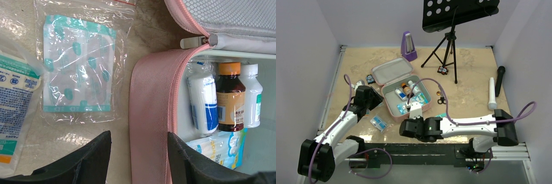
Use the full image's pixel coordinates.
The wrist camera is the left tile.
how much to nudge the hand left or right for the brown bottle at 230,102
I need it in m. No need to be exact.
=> Right by 0.13 m.
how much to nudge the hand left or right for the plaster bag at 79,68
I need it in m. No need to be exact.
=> Left by 0.06 m.
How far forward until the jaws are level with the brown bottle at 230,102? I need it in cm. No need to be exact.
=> 9 cm.
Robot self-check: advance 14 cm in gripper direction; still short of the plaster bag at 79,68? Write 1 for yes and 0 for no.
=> 0
